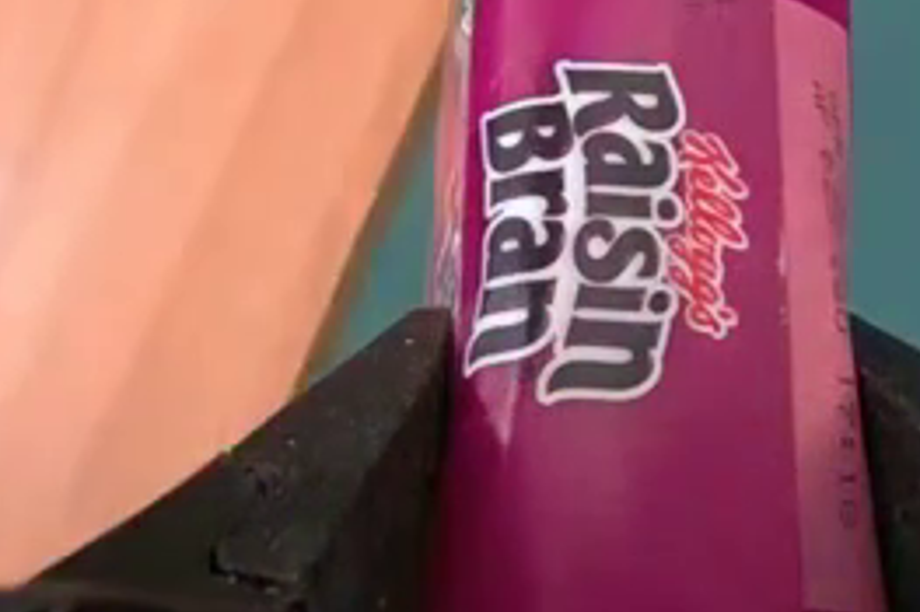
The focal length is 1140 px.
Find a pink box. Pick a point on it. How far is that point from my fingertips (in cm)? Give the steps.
Where the fingertips would meet: at (632, 360), depth ≈ 11.0 cm
Pink box: at (652, 564), depth ≈ 7.8 cm
Forward = object depth − fingertip depth = 7.8 − 11.0 = -3.2 cm
Right of the fingertips ≈ -0.1 cm
Down from the fingertips ≈ 0.9 cm
Total distance = √(forward² + right² + down²) = √((-3.2)² + (-0.1)² + 0.9²) = 3.3 cm
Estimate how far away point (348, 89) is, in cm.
27.1
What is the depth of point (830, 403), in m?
0.089
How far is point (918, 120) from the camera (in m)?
0.380
